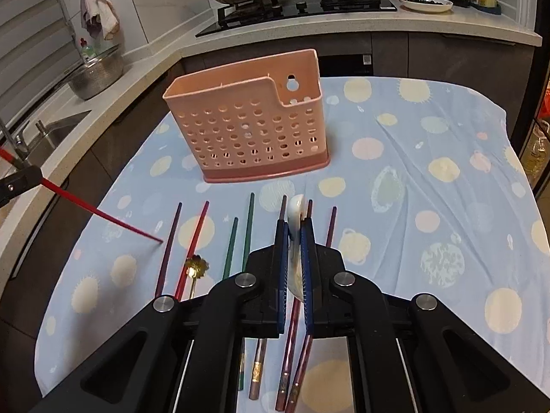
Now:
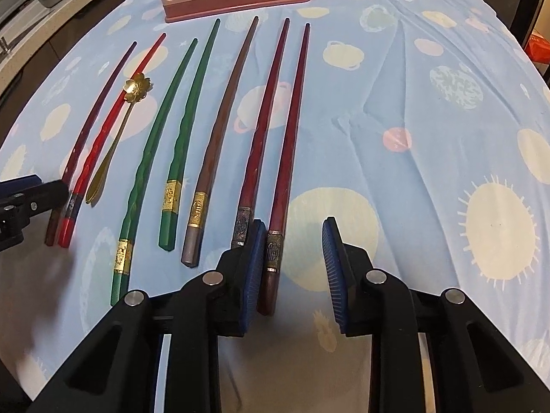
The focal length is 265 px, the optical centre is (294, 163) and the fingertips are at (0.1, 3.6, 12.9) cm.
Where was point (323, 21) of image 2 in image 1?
[340, 201]
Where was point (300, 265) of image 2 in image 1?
[312, 397]
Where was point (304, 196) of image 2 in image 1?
[317, 365]
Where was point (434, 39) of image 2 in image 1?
[433, 207]
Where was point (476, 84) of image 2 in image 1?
[461, 255]
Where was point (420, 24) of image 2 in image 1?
[424, 187]
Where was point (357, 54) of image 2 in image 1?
[365, 245]
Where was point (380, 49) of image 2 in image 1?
[385, 234]
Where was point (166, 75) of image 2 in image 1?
[218, 255]
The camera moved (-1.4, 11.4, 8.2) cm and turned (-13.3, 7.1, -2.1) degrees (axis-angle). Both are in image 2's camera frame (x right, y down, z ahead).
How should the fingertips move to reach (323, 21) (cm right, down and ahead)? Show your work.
In image 1: (340, 201)
Lens distortion: too large to triangulate
Depth by eye ~ 23.6 cm
Right of the camera ~ 2.9 cm
Down from the camera ~ -14.1 cm
Offset = (right, down, depth) - fingertips = (2.9, -14.1, 23.6) - (0.1, 3.6, 12.9) = (2.8, -17.7, 10.7) cm
Would the fingertips close on that exact spot? no
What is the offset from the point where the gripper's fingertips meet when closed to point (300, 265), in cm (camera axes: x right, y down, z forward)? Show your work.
In image 1: (312, 397)
Lens distortion: too large to triangulate
Depth by eye ~ 11.7 cm
Right of the camera ~ 0.3 cm
Down from the camera ~ 4.8 cm
Offset = (right, down, depth) - fingertips = (0.3, 4.8, 11.7) - (0.1, 3.6, 12.9) = (0.2, 1.2, -1.2) cm
Would the fingertips close on that exact spot? yes
